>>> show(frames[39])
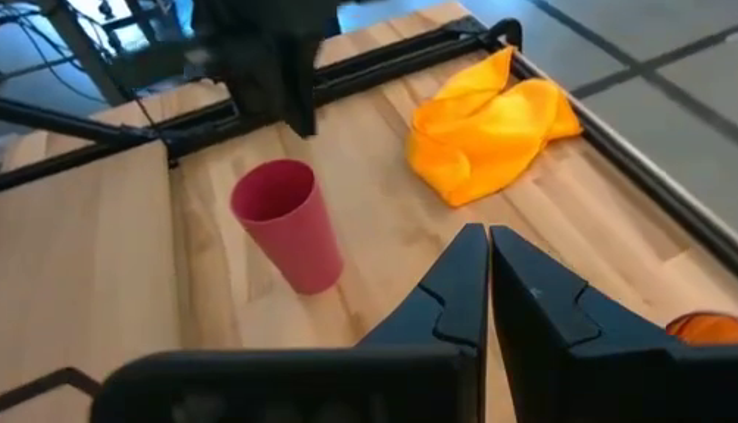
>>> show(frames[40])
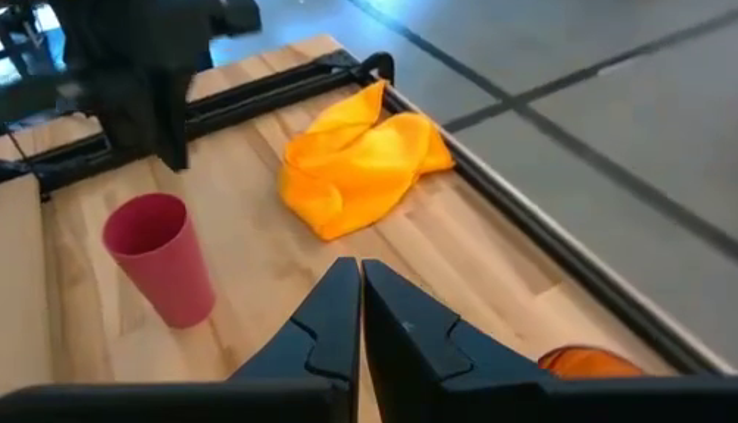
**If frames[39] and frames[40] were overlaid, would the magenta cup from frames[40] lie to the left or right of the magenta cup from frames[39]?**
left

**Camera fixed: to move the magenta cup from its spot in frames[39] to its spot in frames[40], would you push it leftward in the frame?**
yes

